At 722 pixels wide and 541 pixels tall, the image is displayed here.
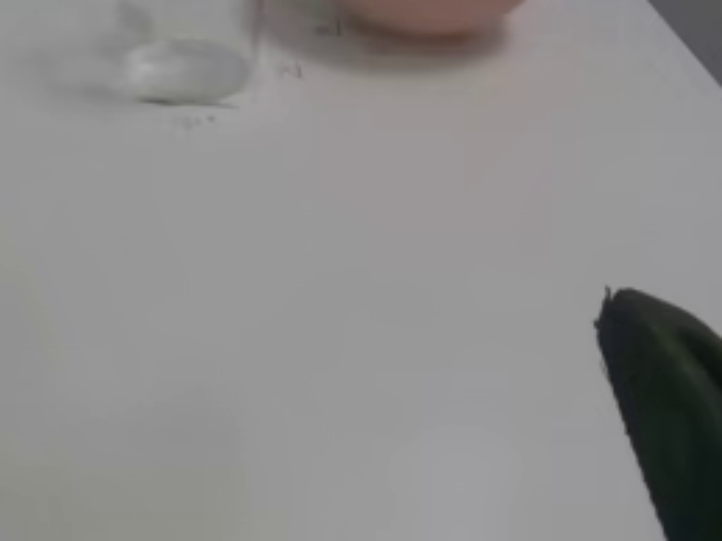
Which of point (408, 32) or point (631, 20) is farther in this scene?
point (631, 20)

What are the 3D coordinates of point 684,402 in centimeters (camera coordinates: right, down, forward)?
(3.5, 1.5, 10.9)

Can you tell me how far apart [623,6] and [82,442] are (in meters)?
0.471

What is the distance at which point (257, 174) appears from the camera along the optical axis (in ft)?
1.330

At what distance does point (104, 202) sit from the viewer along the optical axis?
37.2 cm

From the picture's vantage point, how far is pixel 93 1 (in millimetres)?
533

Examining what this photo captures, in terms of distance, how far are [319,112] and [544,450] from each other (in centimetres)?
22.0

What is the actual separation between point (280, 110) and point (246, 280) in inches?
5.37

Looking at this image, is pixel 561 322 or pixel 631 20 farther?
pixel 631 20

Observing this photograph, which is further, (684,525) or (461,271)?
(461,271)

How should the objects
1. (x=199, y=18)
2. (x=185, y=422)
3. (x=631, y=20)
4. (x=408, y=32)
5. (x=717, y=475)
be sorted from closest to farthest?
(x=717, y=475)
(x=185, y=422)
(x=199, y=18)
(x=408, y=32)
(x=631, y=20)

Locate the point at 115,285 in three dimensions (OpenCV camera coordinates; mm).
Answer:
(-93, 5, 332)

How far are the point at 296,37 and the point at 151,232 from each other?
0.661 ft

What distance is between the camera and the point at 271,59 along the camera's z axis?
1.625 feet

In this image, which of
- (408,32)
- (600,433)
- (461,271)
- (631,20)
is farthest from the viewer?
(631,20)

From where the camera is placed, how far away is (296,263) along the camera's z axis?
0.358 m

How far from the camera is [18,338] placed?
0.301 m

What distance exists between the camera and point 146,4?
425 millimetres

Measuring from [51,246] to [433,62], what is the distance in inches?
10.04

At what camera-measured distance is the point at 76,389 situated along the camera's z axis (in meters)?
0.287

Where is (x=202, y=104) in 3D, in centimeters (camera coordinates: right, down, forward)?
(-7.9, -8.1, 44.7)

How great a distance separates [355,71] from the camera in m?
0.497

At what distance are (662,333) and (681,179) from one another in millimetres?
356
